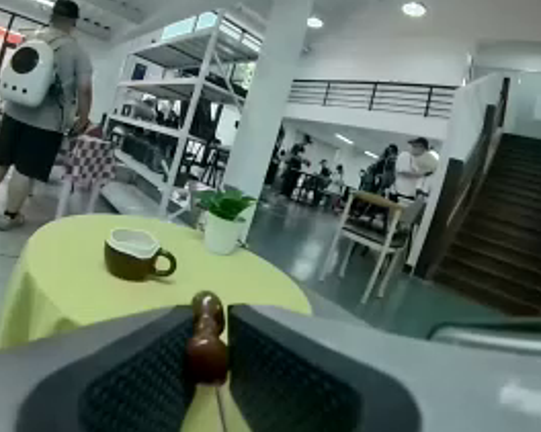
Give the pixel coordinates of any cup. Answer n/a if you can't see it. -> <136, 258>
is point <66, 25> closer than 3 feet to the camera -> No.
